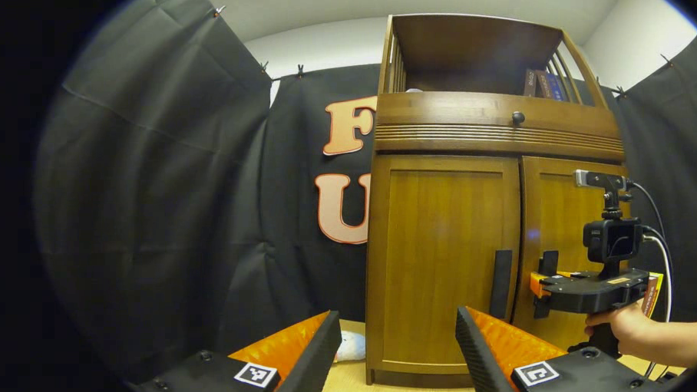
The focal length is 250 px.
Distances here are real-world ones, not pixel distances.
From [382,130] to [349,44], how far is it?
216.9cm

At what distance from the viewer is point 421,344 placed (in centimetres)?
39.8

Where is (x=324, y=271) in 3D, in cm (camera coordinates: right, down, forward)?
(-11.9, 38.5, 106.0)

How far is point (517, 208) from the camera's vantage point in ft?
1.230

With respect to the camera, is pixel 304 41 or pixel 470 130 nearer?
pixel 470 130

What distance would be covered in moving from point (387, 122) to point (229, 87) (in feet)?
2.764

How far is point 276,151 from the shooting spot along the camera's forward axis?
1.164 metres

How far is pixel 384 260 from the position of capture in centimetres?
43.9

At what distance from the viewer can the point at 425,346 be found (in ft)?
1.294

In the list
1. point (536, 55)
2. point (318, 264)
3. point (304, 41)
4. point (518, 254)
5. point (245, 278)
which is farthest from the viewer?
point (304, 41)

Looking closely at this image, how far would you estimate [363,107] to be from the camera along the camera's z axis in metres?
1.078

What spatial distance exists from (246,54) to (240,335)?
144.2 centimetres

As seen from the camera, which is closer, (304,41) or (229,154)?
(229,154)

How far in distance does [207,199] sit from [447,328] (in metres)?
0.891

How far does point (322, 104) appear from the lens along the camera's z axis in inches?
46.09

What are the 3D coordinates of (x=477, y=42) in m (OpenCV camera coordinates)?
(0.428, -0.651, 0.639)

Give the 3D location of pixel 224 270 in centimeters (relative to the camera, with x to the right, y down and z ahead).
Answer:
(-50.9, 32.3, 85.4)

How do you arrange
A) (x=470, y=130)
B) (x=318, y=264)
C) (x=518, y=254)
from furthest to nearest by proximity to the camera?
1. (x=318, y=264)
2. (x=470, y=130)
3. (x=518, y=254)

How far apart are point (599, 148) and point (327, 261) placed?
42.52 inches

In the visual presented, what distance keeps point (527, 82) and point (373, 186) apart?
66.6cm

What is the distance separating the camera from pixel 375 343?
42.6 centimetres

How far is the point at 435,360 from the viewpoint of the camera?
1.257 feet

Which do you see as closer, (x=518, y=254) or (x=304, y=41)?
(x=518, y=254)
